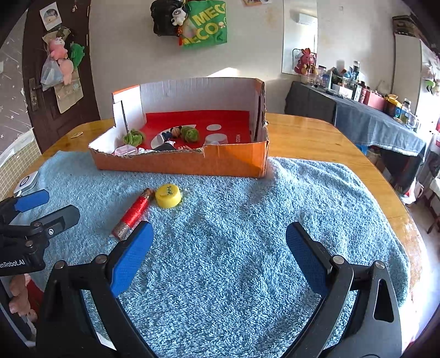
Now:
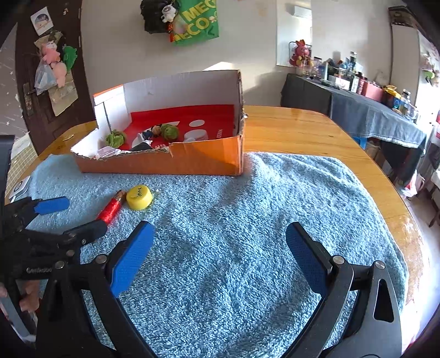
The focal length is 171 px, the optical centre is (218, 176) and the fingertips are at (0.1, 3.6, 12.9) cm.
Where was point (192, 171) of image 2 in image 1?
[218, 172]
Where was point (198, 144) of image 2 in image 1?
[230, 147]
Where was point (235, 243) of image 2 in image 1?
[266, 236]
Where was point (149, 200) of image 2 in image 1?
[178, 198]
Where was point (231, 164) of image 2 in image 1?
[257, 167]
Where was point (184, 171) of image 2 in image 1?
[210, 172]
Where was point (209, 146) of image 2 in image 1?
[239, 149]
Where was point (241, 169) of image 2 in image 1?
[264, 172]
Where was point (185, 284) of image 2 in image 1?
[224, 275]
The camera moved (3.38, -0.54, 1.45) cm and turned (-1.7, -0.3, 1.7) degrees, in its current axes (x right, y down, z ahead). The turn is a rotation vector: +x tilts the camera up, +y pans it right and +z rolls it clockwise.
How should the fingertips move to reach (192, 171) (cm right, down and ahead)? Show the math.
Match in image 1: (218, 172)
Lens distortion: small
With the camera's turn undone = (218, 172) rotated by (1.7, 0.3, -1.7) degrees = (219, 167)
Shift in x = 219 - 192 = 27 px
Pixels from centre = 219 - 218 = 1 px
Depth = (focal length * move right - pixels from centre * move ahead) / shift = (171 * 3.38 - 1 * 1.45) / 27 = (577.98 - 1.45) / 27 = 576.53 / 27 = 21.4 cm
Right of the camera = (x - centre x) * depth / focal length = (192 - 218) * 21.4 / 171 = -3.3 cm
Down from the camera = (y - centre y) * depth / focal length = (171 - 176) * 21.4 / 171 = -0.6 cm
From the fingertips = (right, down, depth) - fingertips = (-3.3, -0.6, 21.4) - (0.1, 3.6, 12.9) = (-3.4, -4.2, 8.5) cm
Between the fingers? no
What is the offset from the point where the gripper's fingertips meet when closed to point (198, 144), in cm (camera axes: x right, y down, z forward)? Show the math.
Match in image 1: (230, 147)
Lens distortion: small
With the camera's turn undone = (230, 147) rotated by (1.7, 0.3, -1.7) degrees = (230, 141)
Shift in x = 230 - 198 = 32 px
Pixels from centre = 230 - 218 = 12 px
Depth = (focal length * move right - pixels from centre * move ahead) / shift = (171 * 3.38 - 12 * 1.45) / 32 = (577.98 - 17.4) / 32 = 560.58 / 32 = 17.5 cm
Right of the camera = (x - centre x) * depth / focal length = (198 - 218) * 17.5 / 171 = -2.0 cm
Down from the camera = (y - centre y) * depth / focal length = (144 - 176) * 17.5 / 171 = -3.3 cm
From the fingertips = (right, down, depth) - fingertips = (-2.0, -3.3, 17.5) - (0.1, 3.6, 12.9) = (-2.1, -6.9, 4.6) cm
Between the fingers? no
